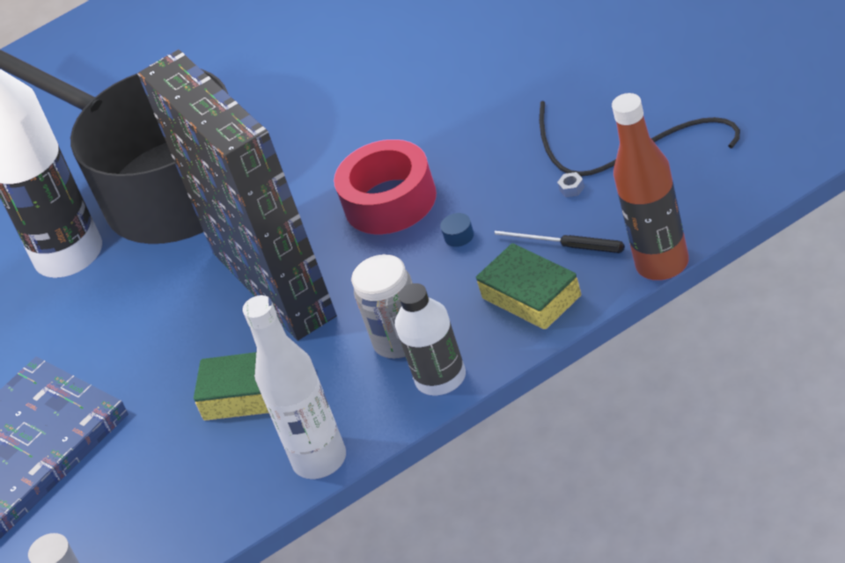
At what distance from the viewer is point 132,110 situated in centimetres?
274.1

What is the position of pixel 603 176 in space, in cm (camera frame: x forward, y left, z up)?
(255.1, -21.0, 12.2)

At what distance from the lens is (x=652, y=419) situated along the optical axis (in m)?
3.524

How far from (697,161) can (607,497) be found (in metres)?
1.017

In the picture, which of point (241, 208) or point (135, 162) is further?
point (135, 162)

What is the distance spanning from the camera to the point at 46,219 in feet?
8.497

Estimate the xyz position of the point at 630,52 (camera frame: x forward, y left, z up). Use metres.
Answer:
(2.702, -0.256, 0.282)

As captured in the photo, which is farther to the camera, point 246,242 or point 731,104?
point 731,104

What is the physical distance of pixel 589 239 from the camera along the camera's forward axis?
2.460 metres

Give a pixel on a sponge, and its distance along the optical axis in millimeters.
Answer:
(228, 387), 2393 millimeters

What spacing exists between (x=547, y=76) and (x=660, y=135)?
0.204 m

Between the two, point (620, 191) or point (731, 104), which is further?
point (731, 104)

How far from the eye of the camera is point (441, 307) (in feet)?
7.608

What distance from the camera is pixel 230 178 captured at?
7.602 feet

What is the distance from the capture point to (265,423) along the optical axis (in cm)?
239.4

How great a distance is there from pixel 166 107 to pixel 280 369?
1.174 feet

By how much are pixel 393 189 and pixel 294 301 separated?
200 mm

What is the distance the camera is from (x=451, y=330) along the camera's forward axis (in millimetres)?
2333
